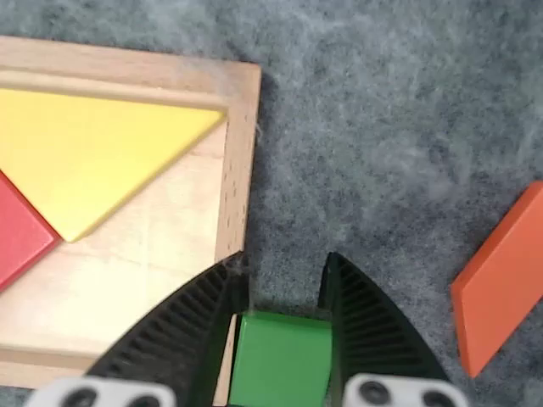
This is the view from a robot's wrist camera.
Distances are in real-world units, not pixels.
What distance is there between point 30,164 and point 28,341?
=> 69 millimeters.
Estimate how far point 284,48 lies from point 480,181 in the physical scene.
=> 84 millimeters.
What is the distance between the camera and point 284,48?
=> 132 millimeters.
